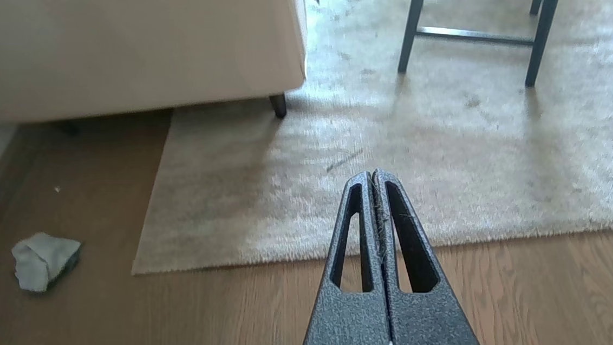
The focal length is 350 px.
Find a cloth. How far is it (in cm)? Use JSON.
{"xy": [45, 253], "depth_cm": 77.9}
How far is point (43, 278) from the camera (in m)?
0.763
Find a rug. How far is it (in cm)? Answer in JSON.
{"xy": [553, 158], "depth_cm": 85.2}
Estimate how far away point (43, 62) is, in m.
0.738
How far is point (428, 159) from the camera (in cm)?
88.0
